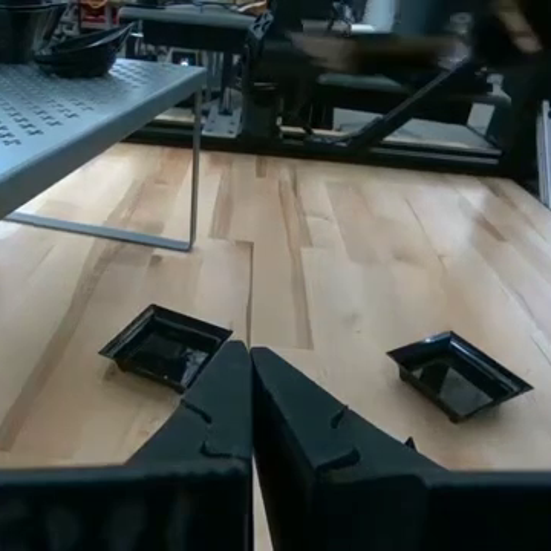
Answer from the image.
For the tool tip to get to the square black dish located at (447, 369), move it 5.7 inches right, 4.3 inches down and 7.4 inches forward.
